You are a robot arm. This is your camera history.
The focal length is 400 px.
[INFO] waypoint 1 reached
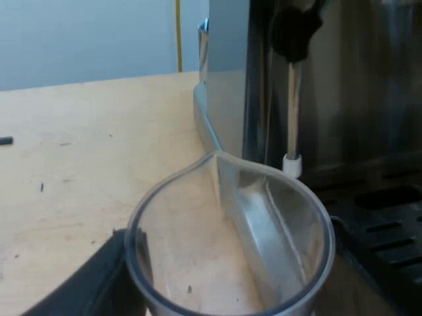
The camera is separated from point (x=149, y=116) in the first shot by 48.9cm.
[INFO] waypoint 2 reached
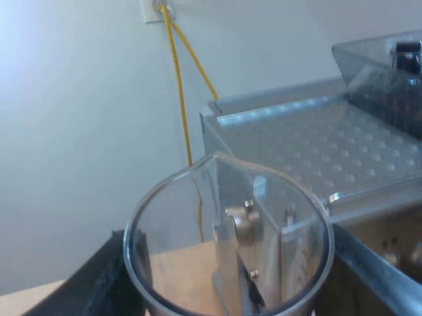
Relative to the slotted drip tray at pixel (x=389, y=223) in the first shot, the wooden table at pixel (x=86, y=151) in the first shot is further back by 15.3cm.
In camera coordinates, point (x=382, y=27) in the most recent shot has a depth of 119.1cm.
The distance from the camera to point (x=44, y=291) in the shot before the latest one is 30.7cm.
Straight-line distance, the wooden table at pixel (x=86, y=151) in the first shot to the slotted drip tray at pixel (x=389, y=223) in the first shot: 31.0cm.
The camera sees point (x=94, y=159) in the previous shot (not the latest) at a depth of 42.6cm.
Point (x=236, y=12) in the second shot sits 109.1cm from the camera.
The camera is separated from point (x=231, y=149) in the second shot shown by 38.2cm.
